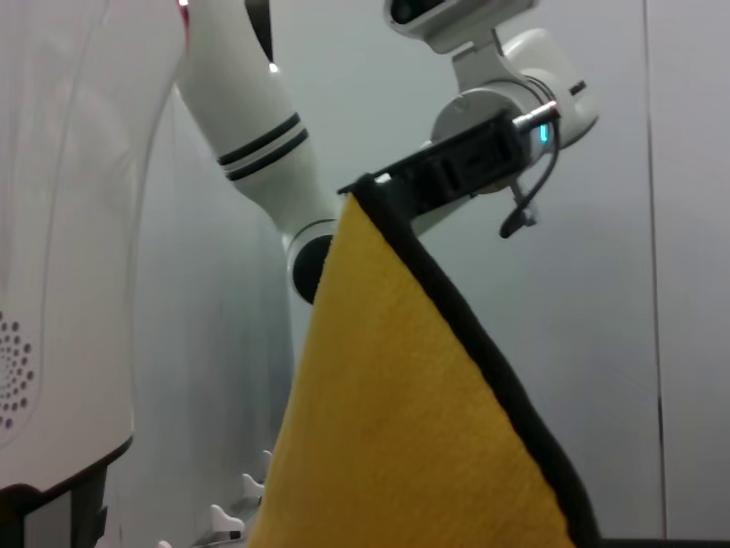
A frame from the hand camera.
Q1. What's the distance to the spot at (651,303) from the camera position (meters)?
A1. Approx. 0.726 m

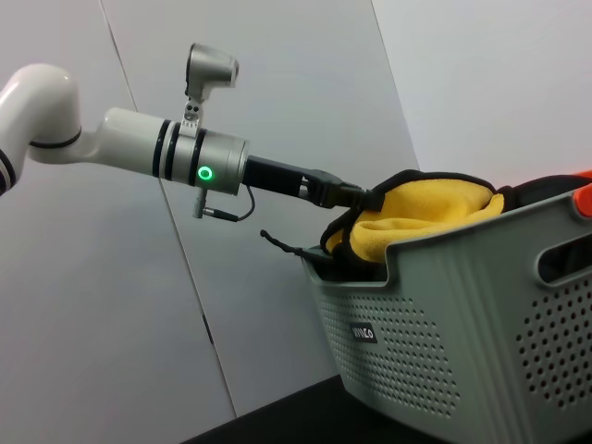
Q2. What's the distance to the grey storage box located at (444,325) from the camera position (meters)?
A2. Approx. 0.451 m

